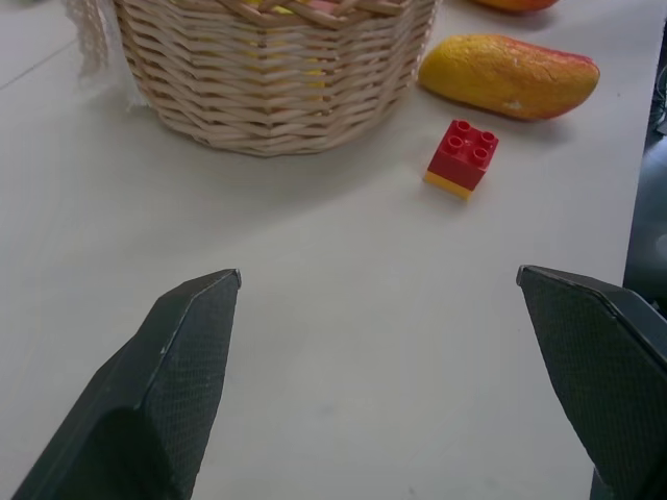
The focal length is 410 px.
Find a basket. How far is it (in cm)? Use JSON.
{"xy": [255, 77], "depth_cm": 20.7}
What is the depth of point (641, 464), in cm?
6.2
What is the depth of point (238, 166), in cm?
25.1
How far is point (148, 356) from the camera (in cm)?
6.2
